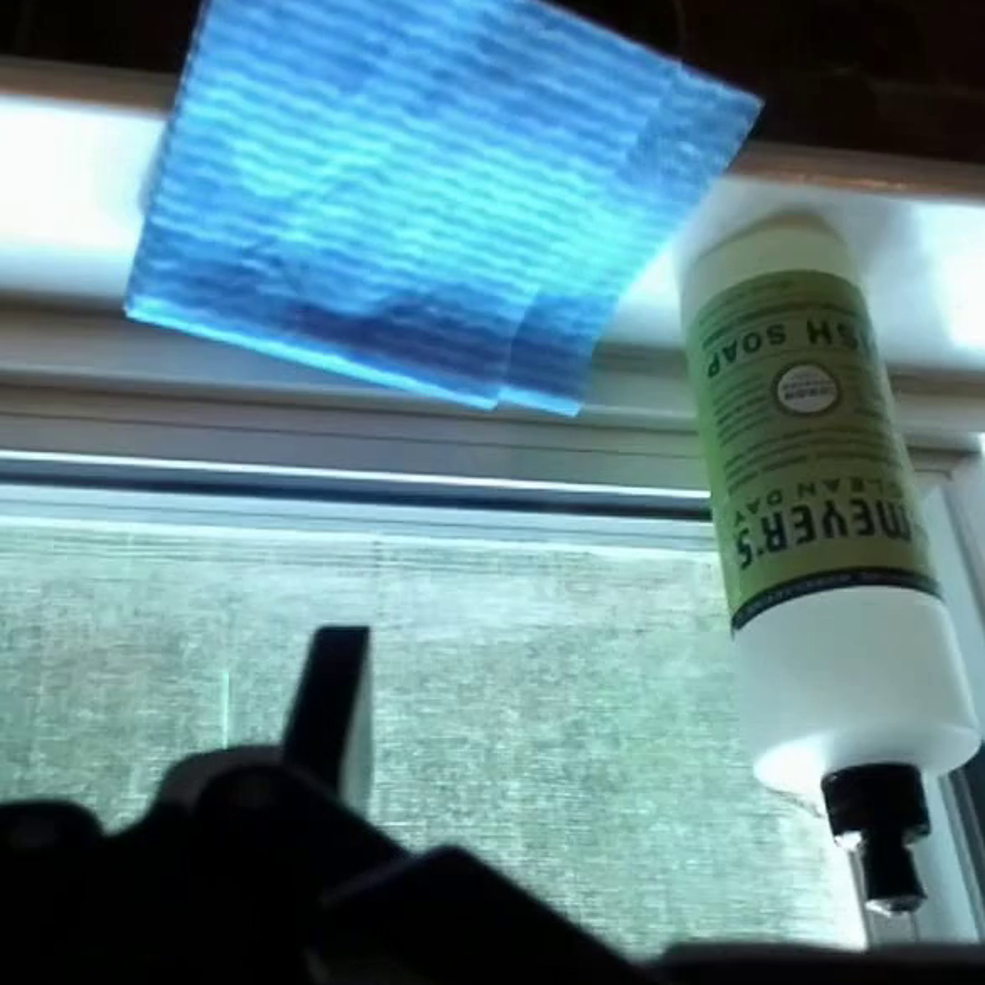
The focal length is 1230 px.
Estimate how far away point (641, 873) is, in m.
0.439
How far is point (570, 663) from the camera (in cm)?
46.9
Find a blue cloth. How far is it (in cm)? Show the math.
Position in the image: (424, 184)
Edge pixels: (176, 101), (661, 251)
Span in pixels = √((661 − 176)² + (251 − 101)²) = 508 px
Real span ≈ 15.9 cm
Depth = focal length × real span / span in pixels = 1230 × 15.9 / 508 = 38.5 cm
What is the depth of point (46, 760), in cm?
42.0
